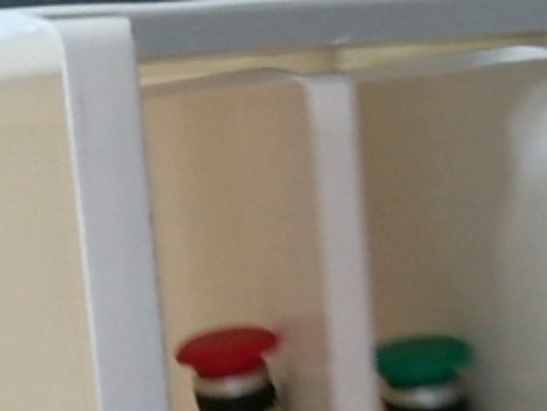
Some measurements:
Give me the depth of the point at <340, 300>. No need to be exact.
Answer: 22 cm
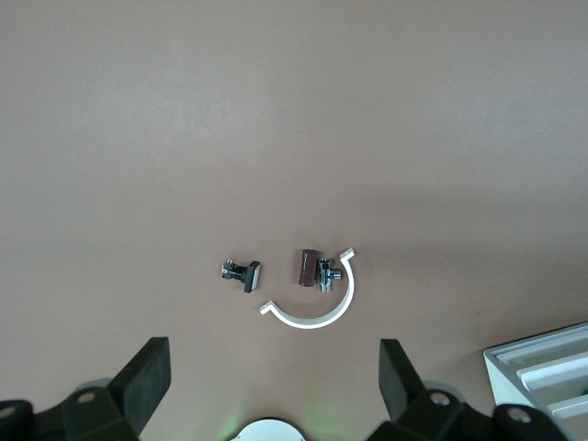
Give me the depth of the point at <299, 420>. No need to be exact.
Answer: 71 cm
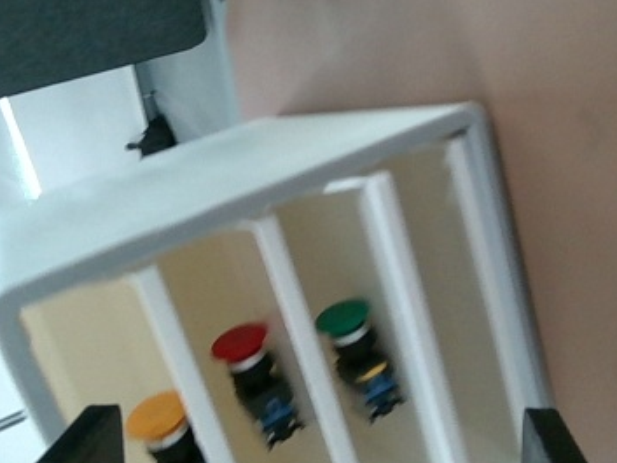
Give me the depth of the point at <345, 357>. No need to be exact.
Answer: 46 cm
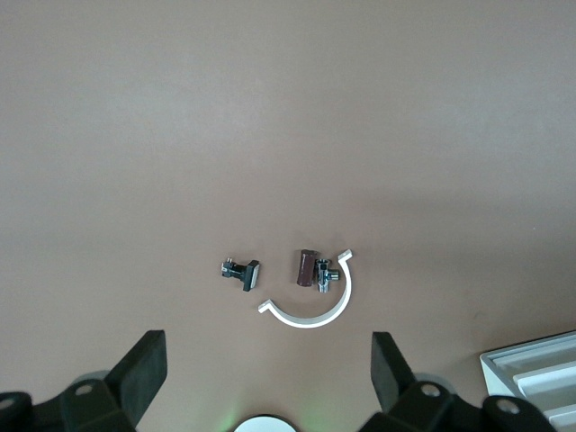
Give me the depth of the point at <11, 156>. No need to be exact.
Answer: 62 cm
